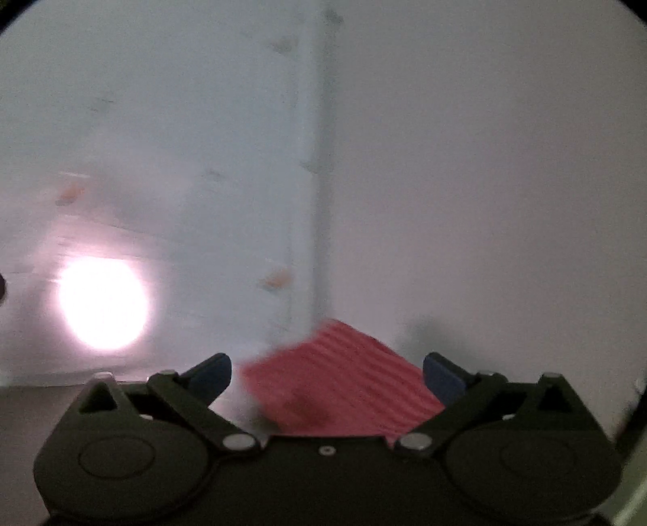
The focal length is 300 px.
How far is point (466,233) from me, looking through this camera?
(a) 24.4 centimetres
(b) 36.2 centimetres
b
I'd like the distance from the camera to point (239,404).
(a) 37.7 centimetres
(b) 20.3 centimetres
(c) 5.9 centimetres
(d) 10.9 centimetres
a
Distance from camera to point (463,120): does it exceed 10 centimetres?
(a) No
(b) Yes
b
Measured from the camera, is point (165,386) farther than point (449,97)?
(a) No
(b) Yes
a
